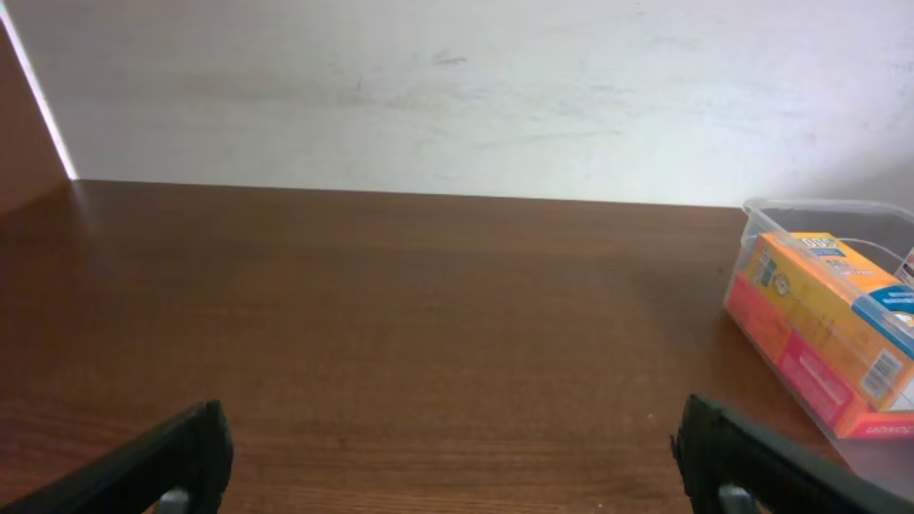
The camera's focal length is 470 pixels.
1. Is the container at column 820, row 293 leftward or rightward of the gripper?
right
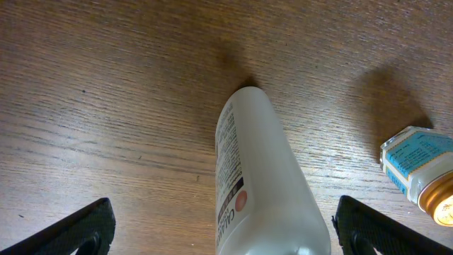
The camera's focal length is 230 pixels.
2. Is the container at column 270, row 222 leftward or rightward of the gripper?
right
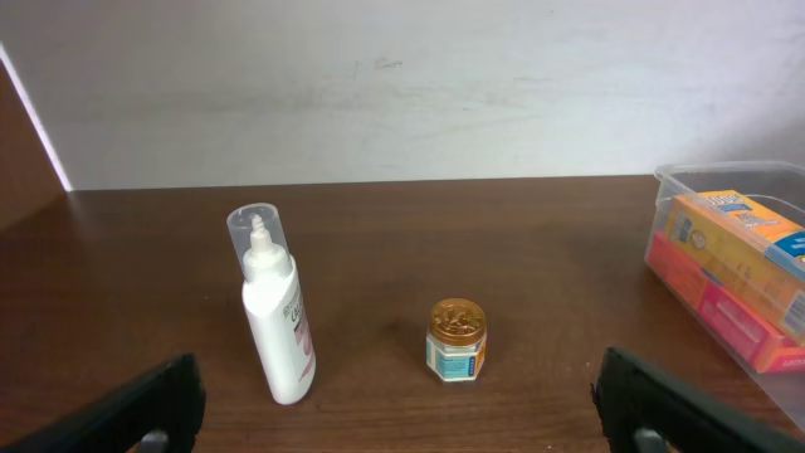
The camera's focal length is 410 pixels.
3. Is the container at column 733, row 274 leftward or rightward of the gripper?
right
